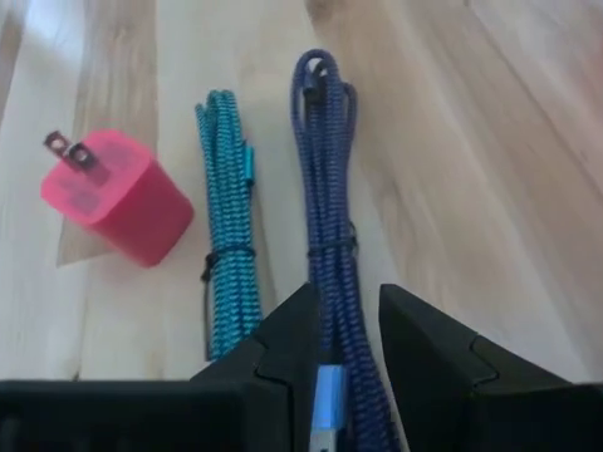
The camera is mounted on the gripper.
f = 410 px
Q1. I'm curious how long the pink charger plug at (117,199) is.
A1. 56 mm.

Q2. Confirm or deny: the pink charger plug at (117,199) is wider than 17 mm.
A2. Yes.

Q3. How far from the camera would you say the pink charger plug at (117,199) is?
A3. 131 mm.

